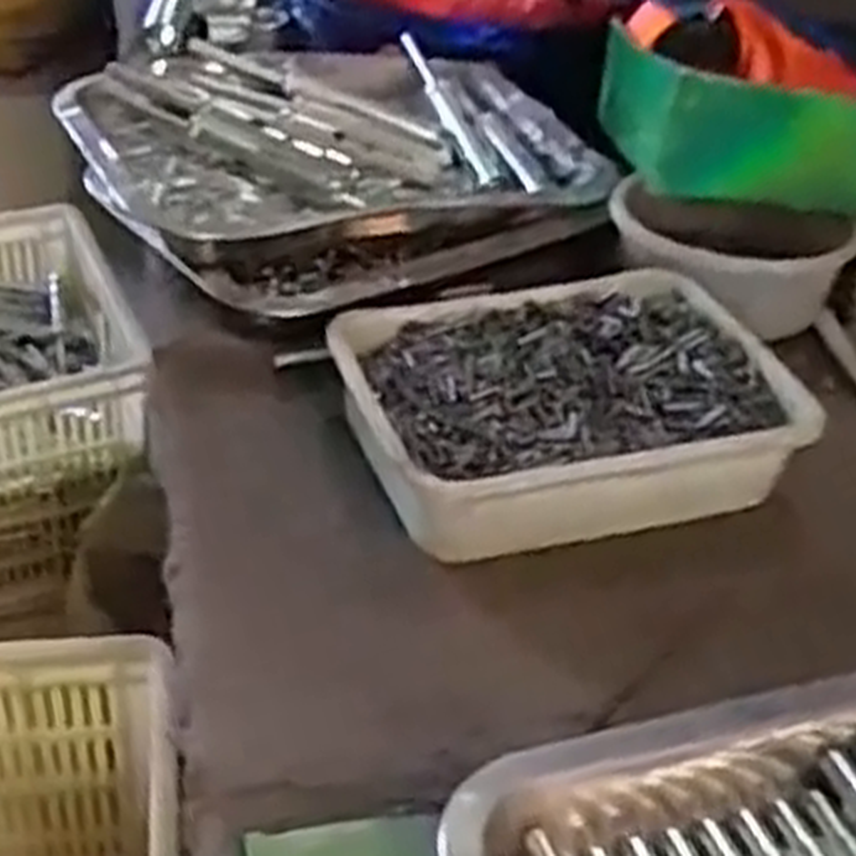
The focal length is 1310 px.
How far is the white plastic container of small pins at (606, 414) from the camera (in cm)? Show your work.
Opposite edges: (365, 458), (800, 380)
True span ≈ 18.5 cm
Apparent span = √((800 - 365)² + (458 - 380)²) = 442 px
Depth = focal length × true span / apparent span = 1310 × 18.5 / 442 = 54.8 cm
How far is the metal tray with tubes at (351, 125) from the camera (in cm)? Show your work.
Opposite edges: (67, 135), (617, 174)
True span ≈ 29.3 cm
Apparent span = √((617 - 67)² + (174 - 135)²) = 551 px
Depth = focal length × true span / apparent span = 1310 × 29.3 / 551 = 69.7 cm
